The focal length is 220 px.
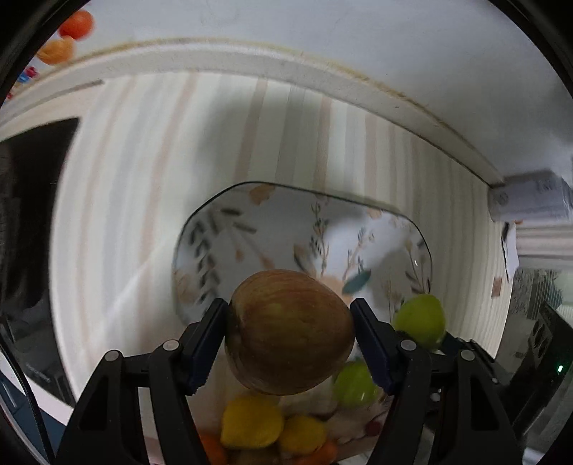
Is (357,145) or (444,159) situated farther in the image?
(444,159)

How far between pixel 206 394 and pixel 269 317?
0.641 feet

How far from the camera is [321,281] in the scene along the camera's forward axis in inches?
8.45

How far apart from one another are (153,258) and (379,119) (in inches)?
12.53

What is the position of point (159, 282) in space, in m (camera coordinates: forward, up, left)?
(0.181, -0.038, 0.122)

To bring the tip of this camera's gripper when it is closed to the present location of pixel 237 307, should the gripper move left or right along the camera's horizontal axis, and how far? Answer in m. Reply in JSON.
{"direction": "left", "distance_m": 0.022}

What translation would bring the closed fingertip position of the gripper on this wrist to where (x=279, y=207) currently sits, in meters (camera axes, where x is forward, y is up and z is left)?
(0.064, 0.067, 0.007)

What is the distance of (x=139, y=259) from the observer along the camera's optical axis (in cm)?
17.5

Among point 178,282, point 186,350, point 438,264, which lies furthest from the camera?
point 438,264

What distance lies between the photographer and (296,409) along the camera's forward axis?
21.6cm

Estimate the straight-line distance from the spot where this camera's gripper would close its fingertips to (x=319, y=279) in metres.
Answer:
0.090

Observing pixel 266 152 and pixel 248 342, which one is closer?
pixel 248 342

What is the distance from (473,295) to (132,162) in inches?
22.60

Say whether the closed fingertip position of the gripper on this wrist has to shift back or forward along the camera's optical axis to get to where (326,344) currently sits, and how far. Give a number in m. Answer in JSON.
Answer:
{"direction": "back", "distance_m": 0.049}

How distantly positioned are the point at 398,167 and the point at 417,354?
0.257 meters

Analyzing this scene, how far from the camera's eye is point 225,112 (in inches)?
7.71

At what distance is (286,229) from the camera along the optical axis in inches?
8.03

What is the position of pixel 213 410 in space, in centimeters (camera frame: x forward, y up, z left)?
(19.0, -19.4, 8.6)

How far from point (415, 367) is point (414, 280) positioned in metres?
0.215

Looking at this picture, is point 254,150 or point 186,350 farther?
point 254,150

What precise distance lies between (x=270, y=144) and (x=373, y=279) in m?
0.183

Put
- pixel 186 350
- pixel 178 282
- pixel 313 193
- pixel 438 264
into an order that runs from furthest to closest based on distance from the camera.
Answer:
pixel 438 264 > pixel 313 193 > pixel 178 282 > pixel 186 350

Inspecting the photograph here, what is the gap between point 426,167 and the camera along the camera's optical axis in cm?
26.8

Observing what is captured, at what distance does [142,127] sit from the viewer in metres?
0.172

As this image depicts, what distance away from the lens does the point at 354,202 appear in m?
0.202

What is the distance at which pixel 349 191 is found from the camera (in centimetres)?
23.1

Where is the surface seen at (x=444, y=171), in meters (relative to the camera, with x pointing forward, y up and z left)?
(0.281, 0.118, -0.257)
